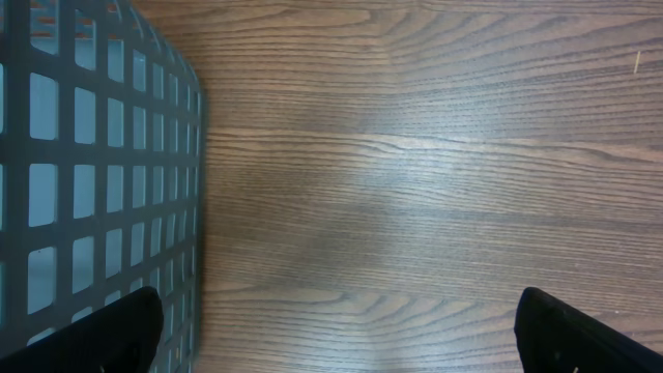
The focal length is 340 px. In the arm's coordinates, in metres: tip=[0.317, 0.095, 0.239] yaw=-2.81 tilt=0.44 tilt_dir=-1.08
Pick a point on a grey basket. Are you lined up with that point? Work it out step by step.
Grey basket: at (102, 103)
Going straight down, the gripper lands at: (350, 216)
Gap right in the picture ≈ -0.139 m
Gap up in the picture ≈ 0.079 m
Picture right, in the arm's axes = (cos(yaw), sin(yaw)) = (cos(-2.81), sin(-2.81)) = (-0.946, -0.326)
Picture up, in the arm's axes = (-sin(yaw), cos(yaw)) = (0.326, -0.946)
Move = gap right × picture right + gap up × picture up = -0.139 × (-0.946, -0.326) + 0.079 × (0.326, -0.946) = (0.157, -0.029) m
Goal = tip + move = (0.317, 0.095) + (0.157, -0.029) = (0.474, 0.066) m
Distance to move = √(0.157² + (-0.029)²) = 0.160 m
Lined up (within 0.02 m)? 0.160 ≥ 0.02, so no
